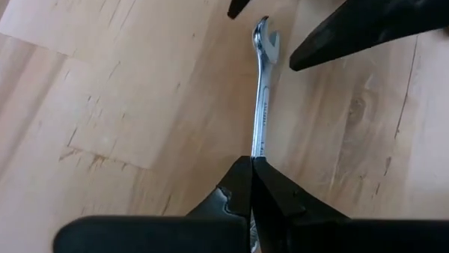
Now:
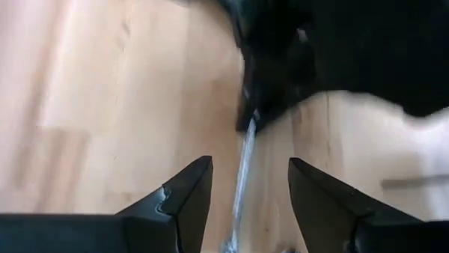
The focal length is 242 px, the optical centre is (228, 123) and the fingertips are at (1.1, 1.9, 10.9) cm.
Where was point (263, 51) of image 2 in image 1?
out of view
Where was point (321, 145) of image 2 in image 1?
[379, 158]
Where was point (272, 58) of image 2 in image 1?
out of view
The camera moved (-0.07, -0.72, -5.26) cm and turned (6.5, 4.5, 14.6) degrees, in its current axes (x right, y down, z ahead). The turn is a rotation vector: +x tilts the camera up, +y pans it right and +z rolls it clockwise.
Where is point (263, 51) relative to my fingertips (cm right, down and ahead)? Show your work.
Same point in image 1: out of view, so can't triangulate
Depth by eye ≈ 11.9 cm
Right of the camera = (x - centre x) × depth / focal length = (263 - 228) × 11.9 / 242 = 1.7 cm
Down from the camera = (y - centre y) × depth / focal length = (51 - 123) × 11.9 / 242 = -3.5 cm
Offset = (right, down, depth) - fingertips = (1.7, -3.5, 11.9) - (1.1, 1.9, 10.9) = (0.6, -5.4, 1.0) cm
Between the fingers? no
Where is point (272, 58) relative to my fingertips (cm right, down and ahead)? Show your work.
Same point in image 1: out of view, so can't triangulate
Depth by eye ≈ 12.3 cm
Right of the camera = (x - centre x) × depth / focal length = (272 - 228) × 12.3 / 242 = 2.2 cm
Down from the camera = (y - centre y) × depth / focal length = (58 - 123) × 12.3 / 242 = -3.3 cm
Offset = (right, down, depth) - fingertips = (2.2, -3.3, 12.3) - (1.1, 1.9, 10.9) = (1.1, -5.2, 1.4) cm
Between the fingers? no
